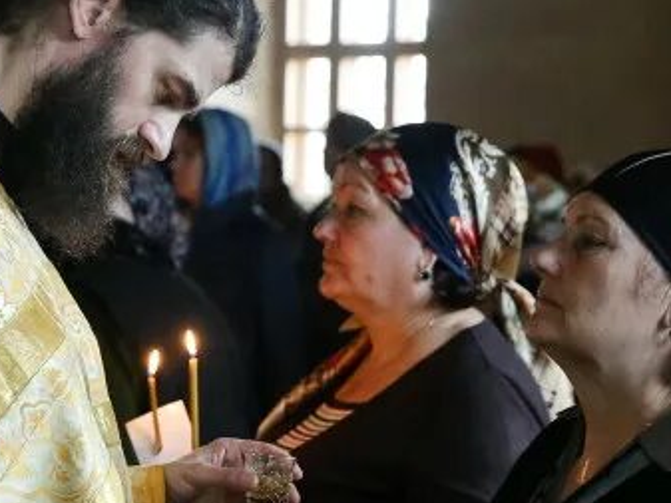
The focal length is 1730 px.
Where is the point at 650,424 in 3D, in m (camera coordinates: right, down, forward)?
(0.42, 0.23, 2.31)

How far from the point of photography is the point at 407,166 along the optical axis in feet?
11.0

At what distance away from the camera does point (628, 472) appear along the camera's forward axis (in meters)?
2.21

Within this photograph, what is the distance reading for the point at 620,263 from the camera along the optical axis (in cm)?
235

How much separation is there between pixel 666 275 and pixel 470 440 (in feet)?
2.37

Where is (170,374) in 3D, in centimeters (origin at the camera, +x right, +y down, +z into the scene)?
(-36, 27, 373)

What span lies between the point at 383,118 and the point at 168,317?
846cm

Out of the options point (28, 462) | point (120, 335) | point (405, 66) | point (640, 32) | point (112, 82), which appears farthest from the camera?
point (405, 66)

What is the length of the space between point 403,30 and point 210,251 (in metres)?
6.58

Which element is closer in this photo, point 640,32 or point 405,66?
point 640,32

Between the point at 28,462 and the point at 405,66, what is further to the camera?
the point at 405,66

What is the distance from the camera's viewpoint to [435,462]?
2938mm

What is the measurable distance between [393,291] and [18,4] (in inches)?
45.1

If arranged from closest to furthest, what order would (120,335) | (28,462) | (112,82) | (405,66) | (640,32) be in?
(28,462)
(112,82)
(120,335)
(640,32)
(405,66)

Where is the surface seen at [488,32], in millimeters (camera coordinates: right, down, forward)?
(970, -1385, 11037)

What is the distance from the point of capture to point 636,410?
7.72 ft

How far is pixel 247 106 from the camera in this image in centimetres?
1223

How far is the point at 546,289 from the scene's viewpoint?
242cm

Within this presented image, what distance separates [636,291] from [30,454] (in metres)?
0.87

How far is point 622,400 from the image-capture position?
237 cm

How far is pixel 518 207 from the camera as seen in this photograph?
3.46m

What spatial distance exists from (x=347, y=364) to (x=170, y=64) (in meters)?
1.18

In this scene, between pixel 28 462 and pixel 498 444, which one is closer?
pixel 28 462
